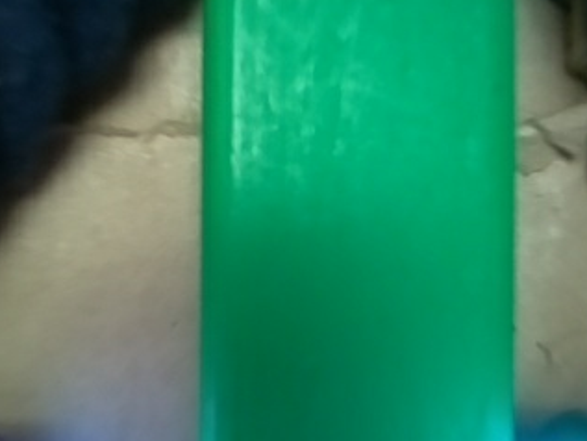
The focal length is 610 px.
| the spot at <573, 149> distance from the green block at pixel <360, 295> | 0.035 m |
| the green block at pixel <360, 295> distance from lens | 0.056 m |
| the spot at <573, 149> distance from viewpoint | 0.072 m |
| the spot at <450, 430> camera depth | 0.055 m |
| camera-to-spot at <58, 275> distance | 0.066 m |
